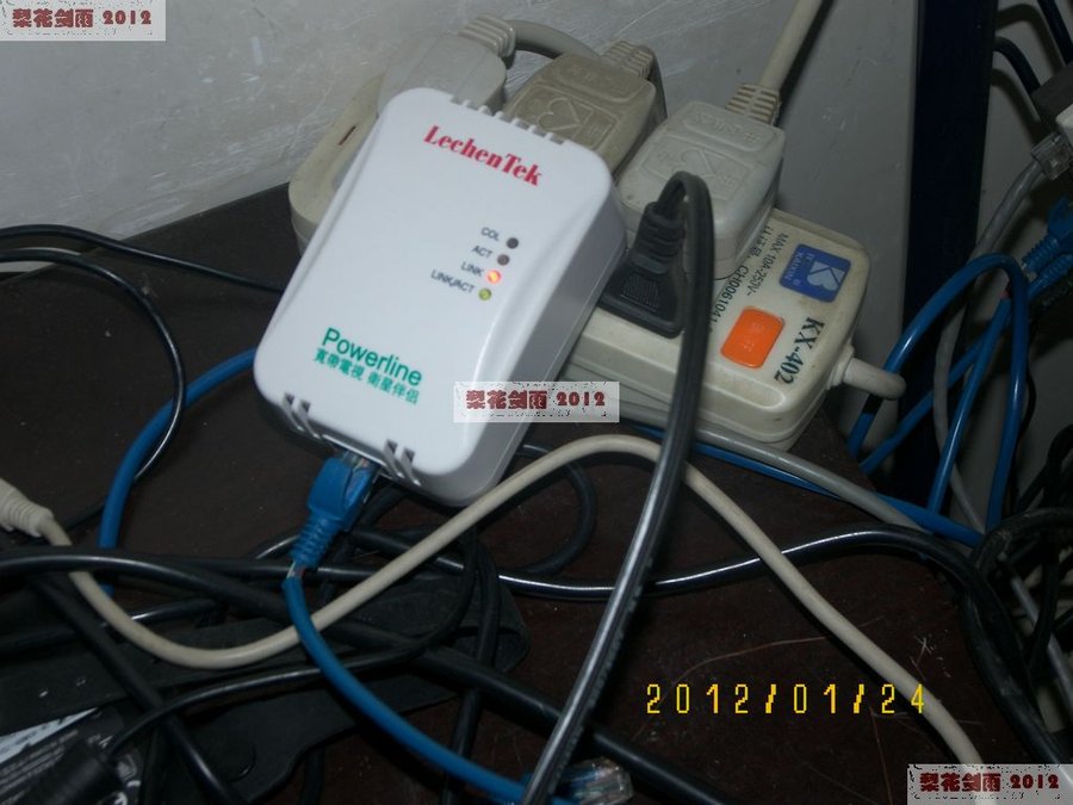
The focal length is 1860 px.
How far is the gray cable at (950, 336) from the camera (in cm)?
67.7
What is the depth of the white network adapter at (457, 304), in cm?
50.5
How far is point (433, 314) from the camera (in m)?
0.490
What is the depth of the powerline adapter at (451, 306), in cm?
50.5
